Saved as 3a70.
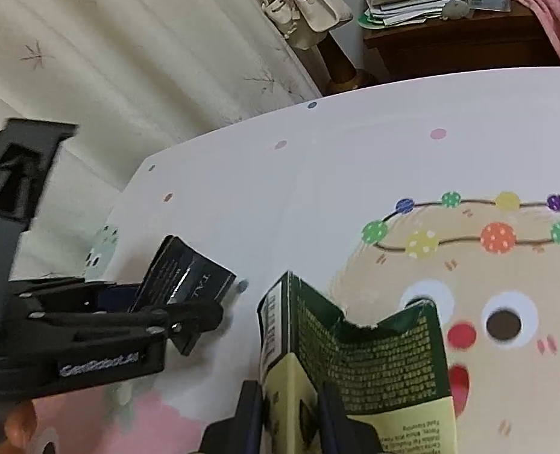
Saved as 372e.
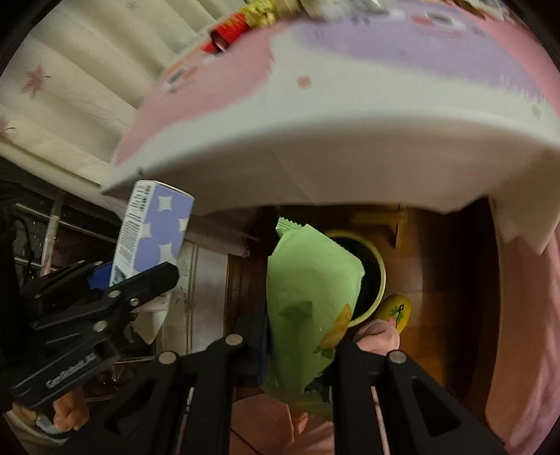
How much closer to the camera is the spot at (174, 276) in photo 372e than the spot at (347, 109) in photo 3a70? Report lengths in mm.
212 mm
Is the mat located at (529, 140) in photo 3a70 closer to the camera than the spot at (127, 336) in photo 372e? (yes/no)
no
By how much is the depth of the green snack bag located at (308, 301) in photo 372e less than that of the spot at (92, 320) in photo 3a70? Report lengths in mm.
53 mm
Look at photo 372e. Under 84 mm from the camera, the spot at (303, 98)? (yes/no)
no
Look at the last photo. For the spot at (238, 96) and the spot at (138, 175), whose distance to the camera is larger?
the spot at (138, 175)
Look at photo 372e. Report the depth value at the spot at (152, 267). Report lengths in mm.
113 mm
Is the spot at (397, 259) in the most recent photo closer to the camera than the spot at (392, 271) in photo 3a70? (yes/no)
no
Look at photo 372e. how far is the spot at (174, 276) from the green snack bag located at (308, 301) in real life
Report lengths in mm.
87 mm
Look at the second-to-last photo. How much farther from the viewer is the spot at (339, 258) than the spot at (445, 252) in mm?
38 mm
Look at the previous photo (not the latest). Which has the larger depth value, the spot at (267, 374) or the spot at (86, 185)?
the spot at (86, 185)
